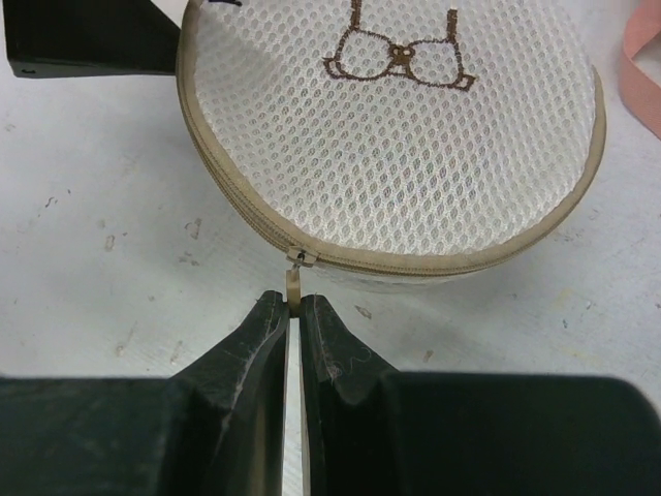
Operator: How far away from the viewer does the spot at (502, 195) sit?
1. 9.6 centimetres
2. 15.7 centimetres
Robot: 2
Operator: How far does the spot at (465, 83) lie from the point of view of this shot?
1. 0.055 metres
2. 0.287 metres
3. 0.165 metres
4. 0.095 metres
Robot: 3
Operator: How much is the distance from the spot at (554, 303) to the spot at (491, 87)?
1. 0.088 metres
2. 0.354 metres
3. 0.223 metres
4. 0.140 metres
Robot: 4
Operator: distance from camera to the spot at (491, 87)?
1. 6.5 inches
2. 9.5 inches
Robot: 1
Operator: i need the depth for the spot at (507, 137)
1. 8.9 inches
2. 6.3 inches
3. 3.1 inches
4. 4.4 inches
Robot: 2
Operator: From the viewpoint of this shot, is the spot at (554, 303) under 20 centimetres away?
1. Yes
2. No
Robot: 2
